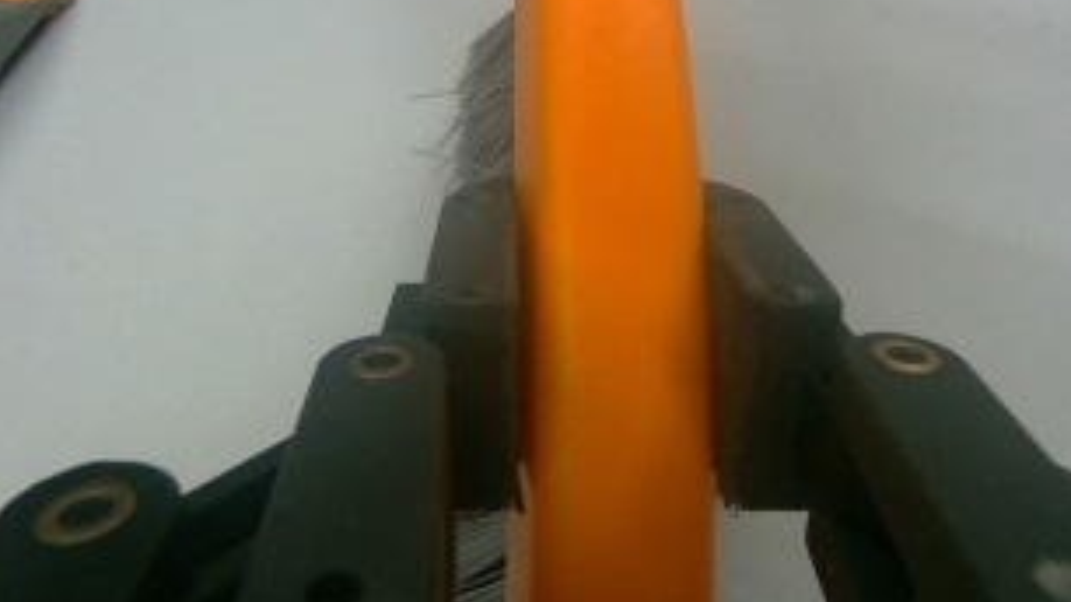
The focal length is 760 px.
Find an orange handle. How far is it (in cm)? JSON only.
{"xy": [610, 533], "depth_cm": 8.0}
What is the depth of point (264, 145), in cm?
17.9
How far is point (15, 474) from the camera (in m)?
0.156
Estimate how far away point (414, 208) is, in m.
0.166
